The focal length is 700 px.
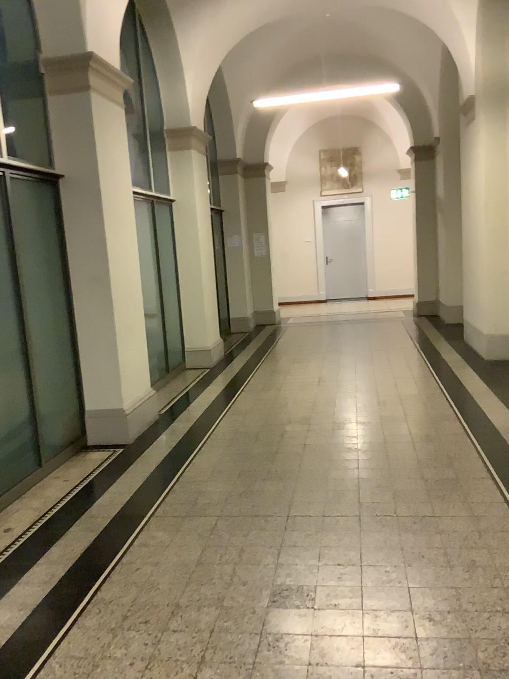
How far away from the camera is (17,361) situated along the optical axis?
469 centimetres

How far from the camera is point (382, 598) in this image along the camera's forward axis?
2955 millimetres

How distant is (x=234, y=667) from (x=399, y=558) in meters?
1.08

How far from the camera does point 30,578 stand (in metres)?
3.36

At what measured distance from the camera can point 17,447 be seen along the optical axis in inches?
183

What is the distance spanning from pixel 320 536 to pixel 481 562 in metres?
0.82

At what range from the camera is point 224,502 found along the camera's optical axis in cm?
423

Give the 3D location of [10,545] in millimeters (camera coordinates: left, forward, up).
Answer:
(1325, 3746, -1122)

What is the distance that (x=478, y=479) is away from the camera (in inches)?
168

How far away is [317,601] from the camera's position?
9.74 ft

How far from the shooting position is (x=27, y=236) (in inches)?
192

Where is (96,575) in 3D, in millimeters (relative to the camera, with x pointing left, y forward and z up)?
(763, 3333, -1138)

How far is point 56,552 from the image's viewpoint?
12.0 ft

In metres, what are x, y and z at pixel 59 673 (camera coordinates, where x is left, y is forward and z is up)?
(0.72, 2.56, -1.24)

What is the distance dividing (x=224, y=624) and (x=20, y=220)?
10.3 feet
